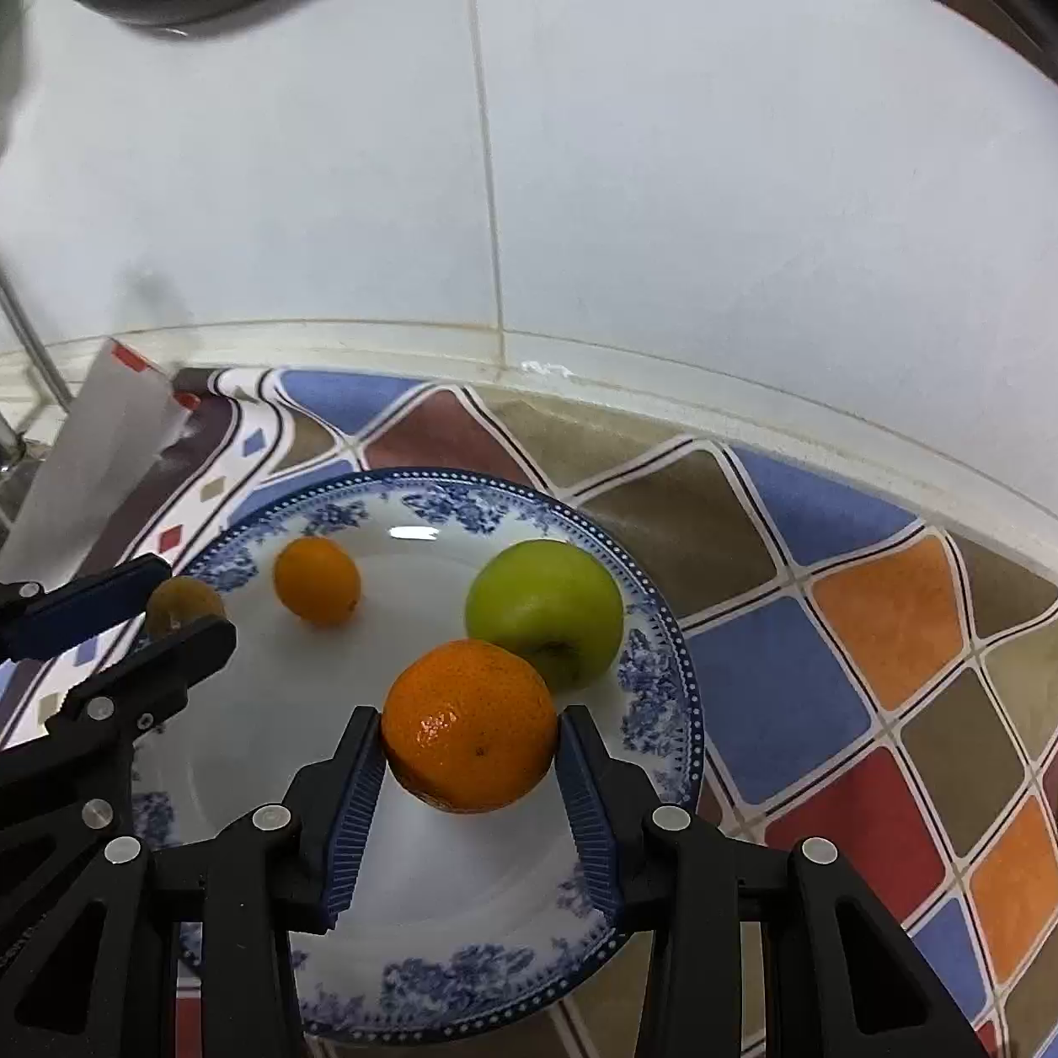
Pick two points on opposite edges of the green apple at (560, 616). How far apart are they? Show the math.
Physical span: about 4.9 cm
Edge pixels: (484, 565), (617, 654)
Span in the image = sqrt((617 - 484)^2 + (654 - 565)^2) = 160 px
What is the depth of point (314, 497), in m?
0.224
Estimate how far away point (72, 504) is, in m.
0.228
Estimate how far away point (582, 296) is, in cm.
18.0
